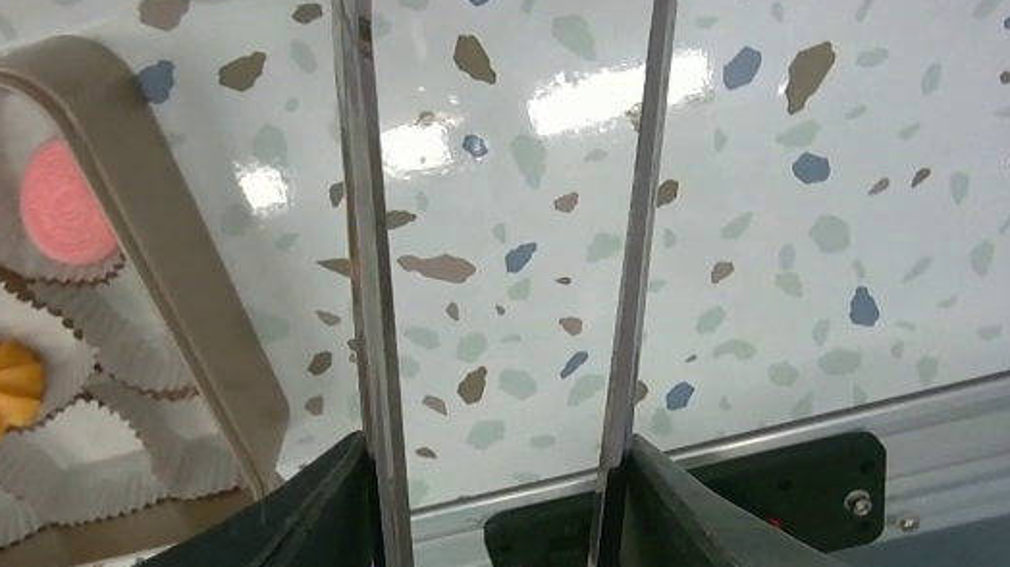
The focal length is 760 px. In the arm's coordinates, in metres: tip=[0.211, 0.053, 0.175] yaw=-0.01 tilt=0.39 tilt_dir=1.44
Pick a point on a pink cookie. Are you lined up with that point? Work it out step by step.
Pink cookie: at (66, 222)
Where the gripper would land: (479, 203)
Error right in the picture: about -0.149 m
Error up in the picture: about 0.004 m
Picture right, in the arm's axes = (cos(yaw), sin(yaw)) = (cos(-0.01), sin(-0.01)) = (1.000, -0.010)
Picture up, in the arm's axes = (-sin(yaw), cos(yaw)) = (0.010, 1.000)
Move = error right * picture right + error up * picture up = -0.149 * (1.000, -0.010) + 0.004 * (0.010, 1.000) = (-0.149, 0.005) m
New position = tip + move = (0.211, 0.053) + (-0.149, 0.005) = (0.062, 0.058) m
Distance to move = sqrt((-0.149)^2 + 0.005^2) = 0.149 m
Lined up (within 0.02 m)? 0.149 >= 0.02, so no
